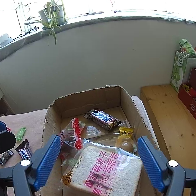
Input: Tell me how far it is between the green carton at (179,70) and the wooden bench at (191,139).
Output: 0.393 metres
Input: Need depth of the bagged bread slice at (107,174) from the camera.
Output: 0.164 metres
Input: how wide would u say the dark chocolate bar at (102,118) is
Output: 0.030 metres
